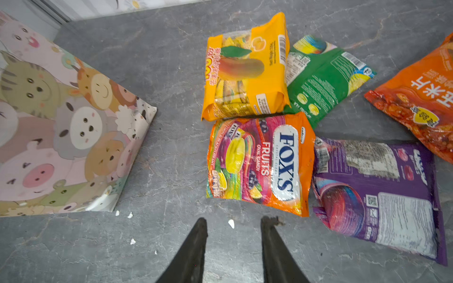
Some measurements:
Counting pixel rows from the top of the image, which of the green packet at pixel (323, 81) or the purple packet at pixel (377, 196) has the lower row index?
the green packet
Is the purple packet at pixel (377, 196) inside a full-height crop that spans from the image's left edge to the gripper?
no
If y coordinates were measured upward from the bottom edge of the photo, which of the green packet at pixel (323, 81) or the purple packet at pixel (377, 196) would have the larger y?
the green packet
